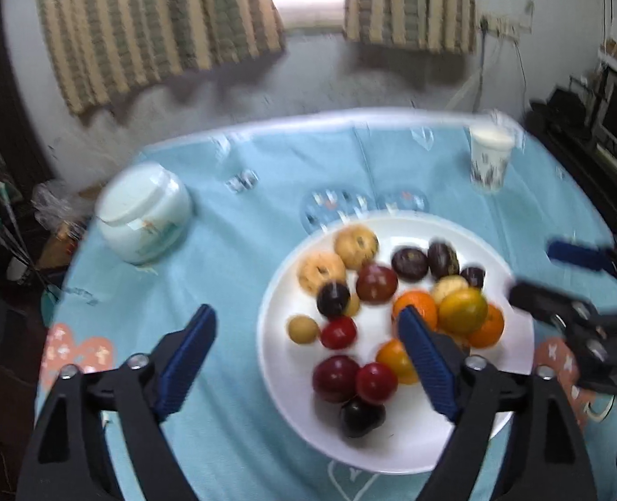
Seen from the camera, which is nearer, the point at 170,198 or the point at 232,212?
the point at 170,198

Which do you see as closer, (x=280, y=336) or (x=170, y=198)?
(x=280, y=336)

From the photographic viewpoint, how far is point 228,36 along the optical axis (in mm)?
580

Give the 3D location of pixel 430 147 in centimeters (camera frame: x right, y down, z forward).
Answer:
(20.6, -16.9, 39.8)

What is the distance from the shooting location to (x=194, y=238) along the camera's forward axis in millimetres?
327

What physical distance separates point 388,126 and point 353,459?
486 millimetres

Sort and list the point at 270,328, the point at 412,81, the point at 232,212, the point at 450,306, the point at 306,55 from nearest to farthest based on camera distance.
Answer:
the point at 450,306 < the point at 270,328 < the point at 232,212 < the point at 306,55 < the point at 412,81

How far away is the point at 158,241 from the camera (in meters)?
0.289

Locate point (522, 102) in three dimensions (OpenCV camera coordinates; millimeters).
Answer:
(969, -641, 793)

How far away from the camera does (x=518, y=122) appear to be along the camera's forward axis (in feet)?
2.877

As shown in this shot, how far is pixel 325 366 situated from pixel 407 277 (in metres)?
0.122

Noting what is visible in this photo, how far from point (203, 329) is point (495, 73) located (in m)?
1.242

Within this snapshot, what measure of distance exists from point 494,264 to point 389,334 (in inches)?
5.31

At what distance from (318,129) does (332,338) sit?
1.229 feet

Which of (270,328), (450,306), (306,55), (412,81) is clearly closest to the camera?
(450,306)

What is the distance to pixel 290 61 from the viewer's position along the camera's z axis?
0.749 meters

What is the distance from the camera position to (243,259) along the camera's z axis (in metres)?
0.300

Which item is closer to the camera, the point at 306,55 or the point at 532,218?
the point at 532,218

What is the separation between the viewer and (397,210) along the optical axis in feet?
1.079

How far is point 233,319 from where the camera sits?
0.256m

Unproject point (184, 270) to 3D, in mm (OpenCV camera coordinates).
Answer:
(-146, 25, 295)

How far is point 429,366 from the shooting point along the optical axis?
8.5cm

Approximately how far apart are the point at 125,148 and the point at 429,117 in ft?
3.715
